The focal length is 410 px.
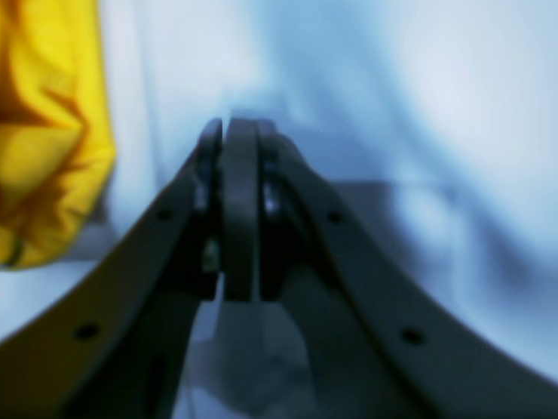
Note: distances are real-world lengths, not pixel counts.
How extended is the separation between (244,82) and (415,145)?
0.06 metres

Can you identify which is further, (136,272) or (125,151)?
(125,151)

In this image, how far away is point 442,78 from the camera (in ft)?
0.41

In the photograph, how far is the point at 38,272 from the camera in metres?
0.16

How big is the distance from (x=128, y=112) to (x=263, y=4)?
2.29 inches

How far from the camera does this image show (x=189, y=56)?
5.19 inches

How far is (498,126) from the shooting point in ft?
0.42

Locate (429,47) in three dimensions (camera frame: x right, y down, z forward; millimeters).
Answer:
(44, -48, 123)

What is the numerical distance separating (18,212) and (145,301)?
0.356ft

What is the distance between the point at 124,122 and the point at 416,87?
97mm

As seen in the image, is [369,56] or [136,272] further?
[369,56]

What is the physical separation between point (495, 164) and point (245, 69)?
8.3cm

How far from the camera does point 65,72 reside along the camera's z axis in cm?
13.6

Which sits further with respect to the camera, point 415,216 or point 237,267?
point 415,216

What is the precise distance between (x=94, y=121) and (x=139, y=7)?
0.04m

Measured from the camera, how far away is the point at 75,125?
139 mm

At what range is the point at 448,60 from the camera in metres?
0.12

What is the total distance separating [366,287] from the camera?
0.07 m

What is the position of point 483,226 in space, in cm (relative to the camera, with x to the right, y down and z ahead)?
(6.5, 0.5, 13.7)

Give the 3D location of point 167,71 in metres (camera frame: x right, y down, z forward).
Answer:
(-0.038, -0.046, 0.134)

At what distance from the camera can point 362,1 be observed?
121 mm
